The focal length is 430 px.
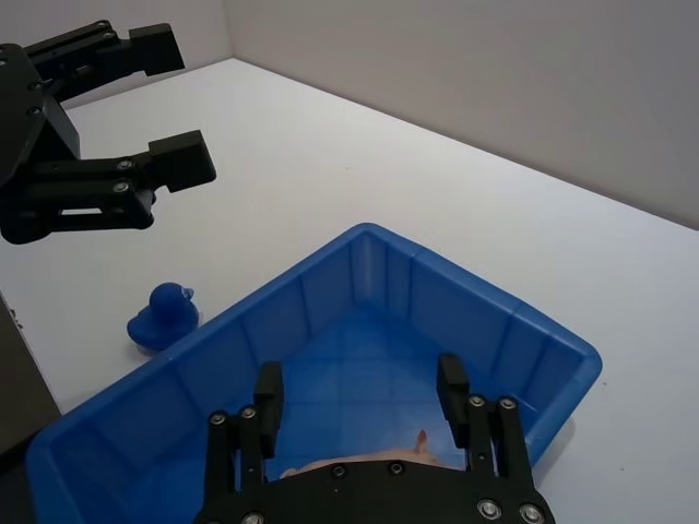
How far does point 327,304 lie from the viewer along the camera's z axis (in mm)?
321

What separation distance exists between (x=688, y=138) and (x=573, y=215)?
0.11 m

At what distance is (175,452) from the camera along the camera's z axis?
10.55 inches

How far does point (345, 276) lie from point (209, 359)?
11.5 centimetres

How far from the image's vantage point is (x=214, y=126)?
614 mm

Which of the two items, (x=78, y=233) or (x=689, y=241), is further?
(x=78, y=233)

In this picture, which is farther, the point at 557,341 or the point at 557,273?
the point at 557,273

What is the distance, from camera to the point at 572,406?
0.684ft

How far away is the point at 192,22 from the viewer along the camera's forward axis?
749 millimetres

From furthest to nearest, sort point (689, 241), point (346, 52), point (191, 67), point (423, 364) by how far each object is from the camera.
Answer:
point (191, 67) > point (346, 52) > point (689, 241) > point (423, 364)

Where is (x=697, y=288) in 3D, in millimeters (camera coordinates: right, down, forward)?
(288, 22, 351)

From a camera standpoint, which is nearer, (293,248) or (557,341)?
(557,341)

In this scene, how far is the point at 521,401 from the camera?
0.28m

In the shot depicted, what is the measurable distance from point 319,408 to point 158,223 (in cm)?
28.2

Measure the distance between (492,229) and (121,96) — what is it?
2.109 ft

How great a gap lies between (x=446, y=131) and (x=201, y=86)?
1.405ft

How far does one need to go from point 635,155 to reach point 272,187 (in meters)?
0.37

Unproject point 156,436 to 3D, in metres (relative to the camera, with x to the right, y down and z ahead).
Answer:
(-0.114, 0.104, 0.256)

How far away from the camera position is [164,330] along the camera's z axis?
12.67 inches

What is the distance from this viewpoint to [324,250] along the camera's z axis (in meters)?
0.30

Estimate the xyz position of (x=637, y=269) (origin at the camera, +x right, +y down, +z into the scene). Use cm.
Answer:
(25.2, 0.6, 37.0)

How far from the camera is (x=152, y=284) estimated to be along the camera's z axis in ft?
1.26

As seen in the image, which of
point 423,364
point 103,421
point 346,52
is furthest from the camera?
point 346,52
